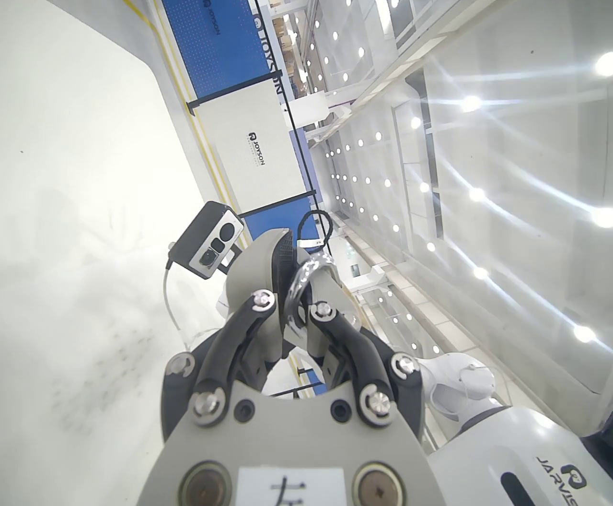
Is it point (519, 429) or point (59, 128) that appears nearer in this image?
point (59, 128)

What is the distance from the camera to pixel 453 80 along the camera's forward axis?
327.8 cm

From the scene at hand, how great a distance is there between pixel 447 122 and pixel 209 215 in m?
4.66

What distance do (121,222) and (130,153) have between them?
5.19 inches

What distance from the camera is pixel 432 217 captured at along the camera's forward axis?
4.68m

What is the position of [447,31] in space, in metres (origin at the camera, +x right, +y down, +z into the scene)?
(1.917, -2.982, 2.883)

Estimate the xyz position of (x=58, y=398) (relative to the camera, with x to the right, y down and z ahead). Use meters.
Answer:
(-0.206, 0.121, 0.164)

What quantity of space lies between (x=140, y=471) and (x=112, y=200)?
0.32 metres

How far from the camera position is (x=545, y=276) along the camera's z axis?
3032 millimetres

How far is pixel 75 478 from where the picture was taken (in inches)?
6.04

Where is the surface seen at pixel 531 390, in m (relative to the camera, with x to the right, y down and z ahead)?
(3.864, 2.355, 3.692)

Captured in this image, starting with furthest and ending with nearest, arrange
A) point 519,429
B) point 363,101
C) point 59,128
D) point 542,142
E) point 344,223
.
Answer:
point 344,223, point 363,101, point 542,142, point 519,429, point 59,128

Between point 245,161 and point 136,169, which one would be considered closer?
point 136,169

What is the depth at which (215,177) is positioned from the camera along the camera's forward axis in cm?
267.5

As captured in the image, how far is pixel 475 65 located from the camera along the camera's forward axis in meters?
2.90

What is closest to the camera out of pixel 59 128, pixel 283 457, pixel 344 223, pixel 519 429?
pixel 283 457

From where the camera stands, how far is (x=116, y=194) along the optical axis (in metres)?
0.29

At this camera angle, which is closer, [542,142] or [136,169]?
[136,169]

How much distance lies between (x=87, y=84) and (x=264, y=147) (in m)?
2.54

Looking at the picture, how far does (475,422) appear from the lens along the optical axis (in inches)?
16.02

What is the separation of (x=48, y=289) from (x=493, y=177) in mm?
4420

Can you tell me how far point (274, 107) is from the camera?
247.8cm

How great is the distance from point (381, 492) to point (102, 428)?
0.28m
